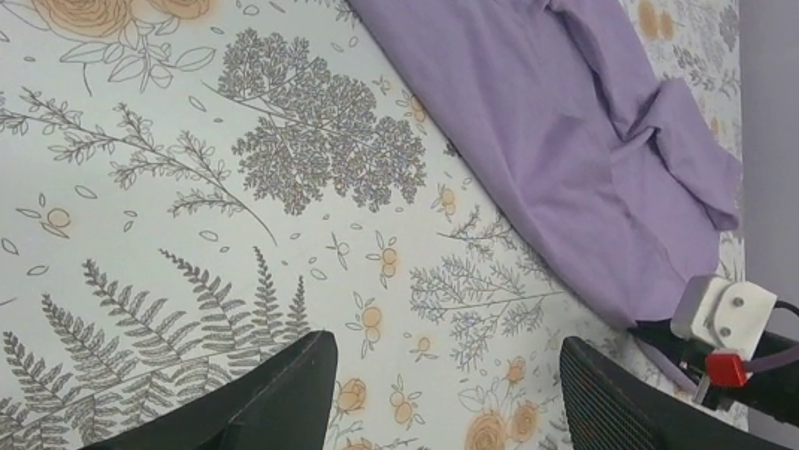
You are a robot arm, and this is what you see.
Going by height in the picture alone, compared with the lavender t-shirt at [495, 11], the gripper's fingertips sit lower.
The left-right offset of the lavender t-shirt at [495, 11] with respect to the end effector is 3.1cm right.
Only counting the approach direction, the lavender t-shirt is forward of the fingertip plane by 30.7cm.
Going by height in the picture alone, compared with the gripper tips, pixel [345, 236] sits higher.
